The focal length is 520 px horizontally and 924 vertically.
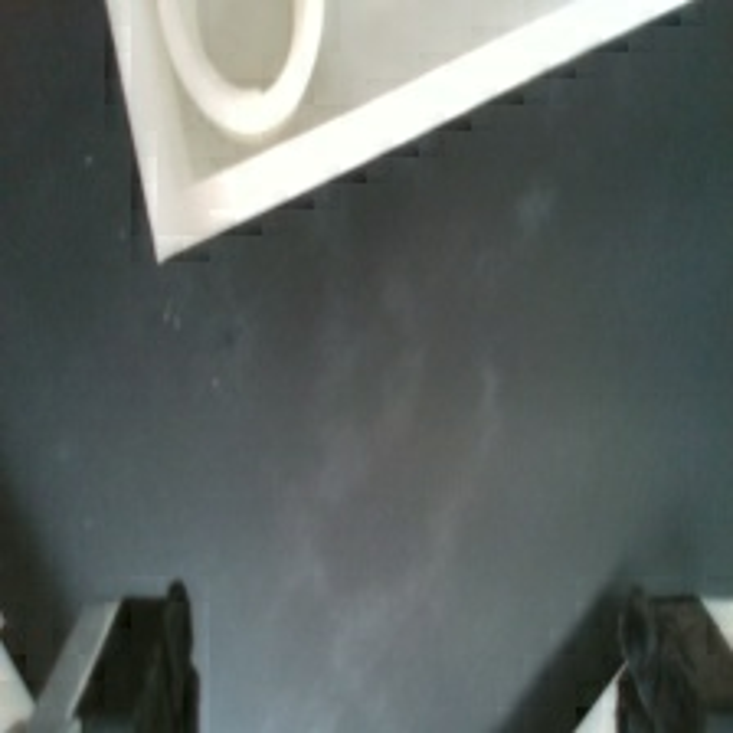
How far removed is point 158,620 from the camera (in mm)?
75

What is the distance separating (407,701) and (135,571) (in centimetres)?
8.0

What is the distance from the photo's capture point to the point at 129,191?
12.8cm

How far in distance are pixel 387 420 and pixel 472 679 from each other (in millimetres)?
55

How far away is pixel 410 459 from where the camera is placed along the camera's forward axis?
14.9 centimetres

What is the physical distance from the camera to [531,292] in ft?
0.498

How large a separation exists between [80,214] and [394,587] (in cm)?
10.0

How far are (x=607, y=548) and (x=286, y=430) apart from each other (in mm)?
104

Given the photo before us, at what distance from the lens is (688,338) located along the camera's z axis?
6.46 inches

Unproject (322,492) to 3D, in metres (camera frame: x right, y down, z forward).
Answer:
(-0.014, 0.021, 0.145)

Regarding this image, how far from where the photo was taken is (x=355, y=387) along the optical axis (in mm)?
144

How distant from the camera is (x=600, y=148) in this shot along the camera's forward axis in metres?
0.152

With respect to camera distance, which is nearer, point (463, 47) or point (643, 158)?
point (463, 47)

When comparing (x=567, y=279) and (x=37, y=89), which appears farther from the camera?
(x=567, y=279)

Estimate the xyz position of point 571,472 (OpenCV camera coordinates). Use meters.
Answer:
(0.062, 0.019, 0.160)

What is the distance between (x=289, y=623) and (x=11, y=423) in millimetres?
75

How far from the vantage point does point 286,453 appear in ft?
0.465

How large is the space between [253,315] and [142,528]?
0.138 ft

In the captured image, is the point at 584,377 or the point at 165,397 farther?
the point at 584,377

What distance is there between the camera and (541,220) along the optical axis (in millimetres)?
150

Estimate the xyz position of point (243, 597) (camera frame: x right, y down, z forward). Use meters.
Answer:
(-0.035, 0.037, 0.142)
